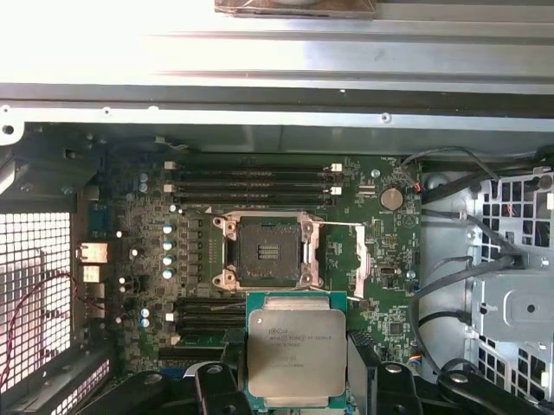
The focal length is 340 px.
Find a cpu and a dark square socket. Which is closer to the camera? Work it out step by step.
Cpu: pixel (294, 348), depth: about 14.4 cm
Dark square socket: pixel (268, 252), depth: about 31.9 cm
Depths: 14.4 < 31.9
Closer to the camera: cpu
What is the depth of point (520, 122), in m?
0.172
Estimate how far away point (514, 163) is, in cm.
30.5
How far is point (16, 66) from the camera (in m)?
0.331
